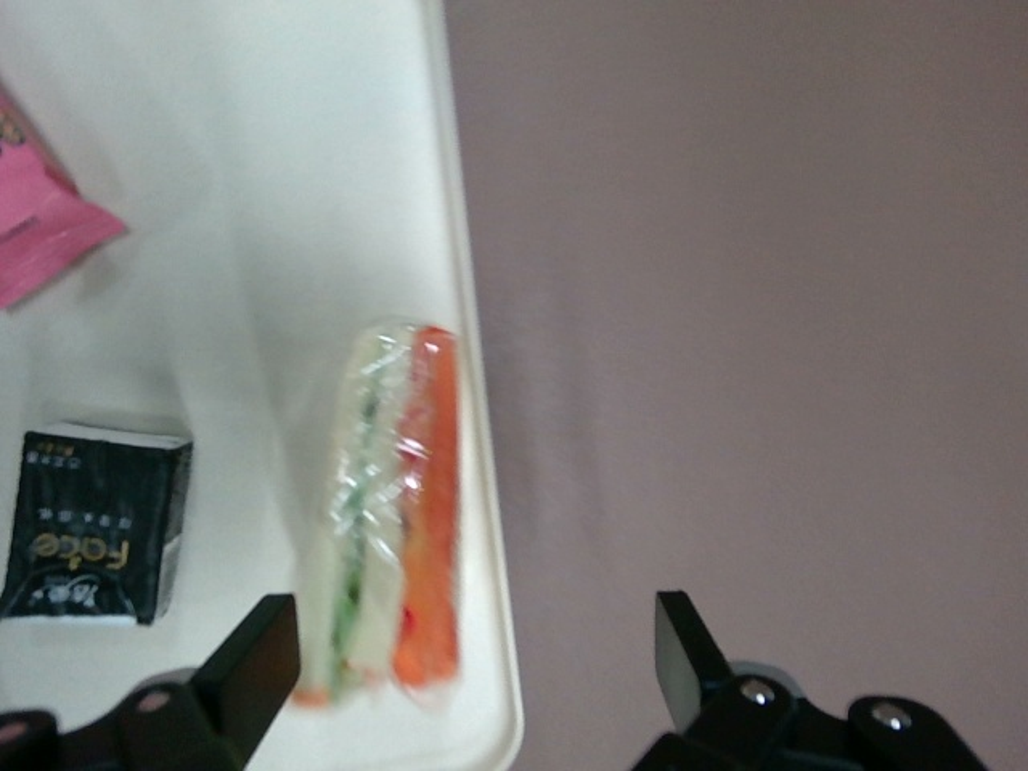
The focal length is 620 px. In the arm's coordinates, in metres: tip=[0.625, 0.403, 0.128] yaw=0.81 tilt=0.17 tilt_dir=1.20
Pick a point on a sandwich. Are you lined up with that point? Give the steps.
Sandwich: at (394, 514)
Where the gripper would land: (459, 496)
Gap right in the picture ~ -0.026 m
Gap up in the picture ~ -0.003 m
Picture right, in the arm's axes = (cos(yaw), sin(yaw)) = (cos(0.81), sin(0.81)) = (0.689, 0.724)
Picture up, in the arm's axes = (-sin(yaw), cos(yaw)) = (-0.724, 0.689)
Move = gap right * picture right + gap up * picture up = -0.026 * (0.689, 0.724) + (-0.003) * (-0.724, 0.689) = (-0.016, -0.021) m
Goal = tip + move = (0.625, 0.403) + (-0.016, -0.021) = (0.609, 0.382) m
Length of the move = sqrt((-0.016)**2 + (-0.021)**2) = 0.026 m
Lined up (within 0.02 m)? 0.026 >= 0.02, so no
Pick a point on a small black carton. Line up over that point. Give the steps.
Small black carton: at (97, 522)
Where the gripper would land: (459, 496)
Gap right in the picture ~ -0.135 m
Gap up in the picture ~ 0.001 m
Picture right, in the arm's axes = (cos(yaw), sin(yaw)) = (cos(0.81), sin(0.81)) = (0.689, 0.724)
Picture up, in the arm's axes = (-sin(yaw), cos(yaw)) = (-0.724, 0.689)
Move = gap right * picture right + gap up * picture up = -0.135 * (0.689, 0.724) + 0.001 * (-0.724, 0.689) = (-0.094, -0.097) m
Goal = tip + move = (0.625, 0.403) + (-0.094, -0.097) = (0.531, 0.306) m
Length of the move = sqrt((-0.094)**2 + (-0.097)**2) = 0.135 m
Lined up to begin with (within 0.02 m)? 0.135 >= 0.02, so no
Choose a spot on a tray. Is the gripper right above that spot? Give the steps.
Tray: at (241, 209)
Where the gripper would land: (459, 496)
Gap right in the picture ~ -0.086 m
Gap up in the picture ~ 0.122 m
Picture right, in the arm's axes = (cos(yaw), sin(yaw)) = (cos(0.81), sin(0.81)) = (0.689, 0.724)
Picture up, in the arm's axes = (-sin(yaw), cos(yaw)) = (-0.724, 0.689)
Move = gap right * picture right + gap up * picture up = -0.086 * (0.689, 0.724) + 0.122 * (-0.724, 0.689) = (-0.148, 0.022) m
Goal = tip + move = (0.625, 0.403) + (-0.148, 0.022) = (0.477, 0.425) m
Length of the move = sqrt((-0.148)**2 + 0.022**2) = 0.150 m
Lined up (within 0.02 m)? 0.150 >= 0.02, so no
